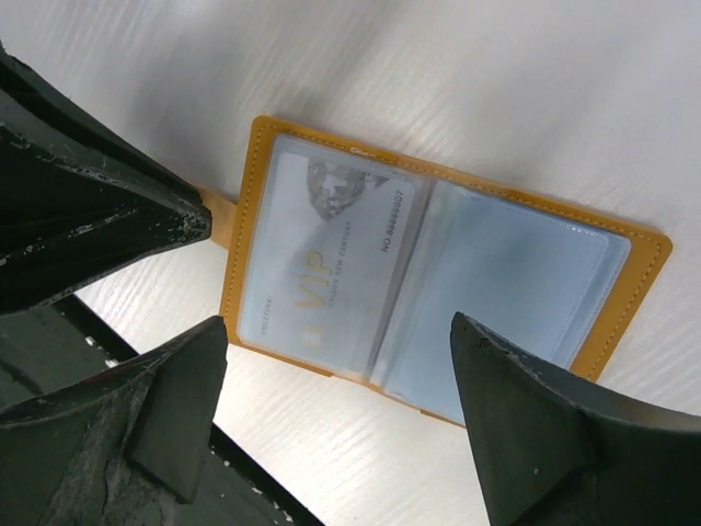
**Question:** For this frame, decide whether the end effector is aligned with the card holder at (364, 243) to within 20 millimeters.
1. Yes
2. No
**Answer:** 1

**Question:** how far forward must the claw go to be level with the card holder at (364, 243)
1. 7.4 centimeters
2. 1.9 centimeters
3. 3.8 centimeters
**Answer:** 3

